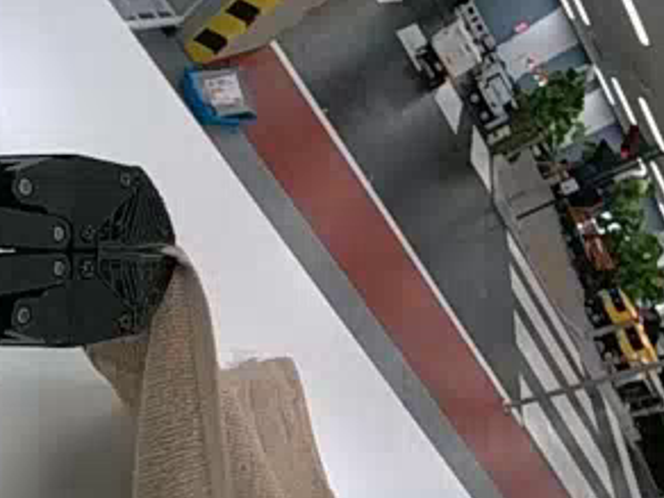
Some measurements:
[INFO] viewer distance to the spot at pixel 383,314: 98.4 in
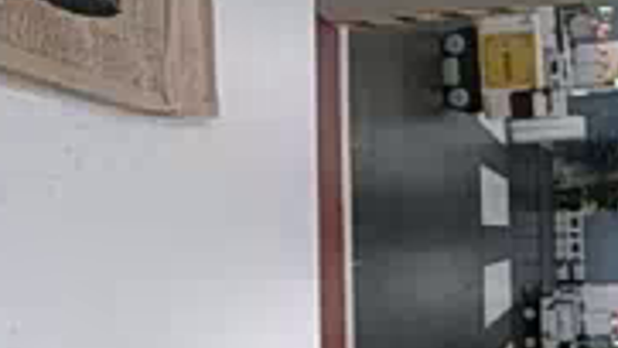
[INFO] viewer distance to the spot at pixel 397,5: 111.4 in
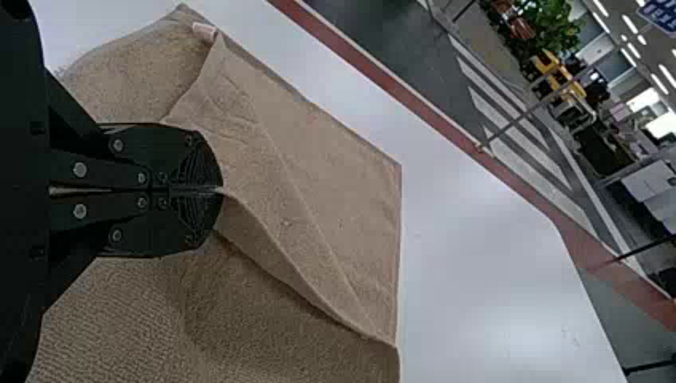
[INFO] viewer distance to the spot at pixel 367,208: 15.2 in
